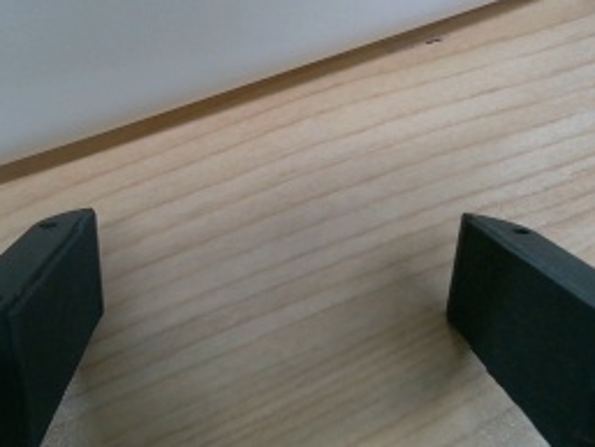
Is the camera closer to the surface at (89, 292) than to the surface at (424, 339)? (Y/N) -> Y
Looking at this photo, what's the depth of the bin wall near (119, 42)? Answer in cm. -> 9.2 centimetres
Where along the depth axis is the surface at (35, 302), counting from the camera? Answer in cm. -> 6.3 centimetres
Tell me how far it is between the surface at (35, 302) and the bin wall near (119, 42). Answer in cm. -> 5.4 centimetres
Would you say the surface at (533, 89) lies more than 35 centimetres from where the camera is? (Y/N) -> N
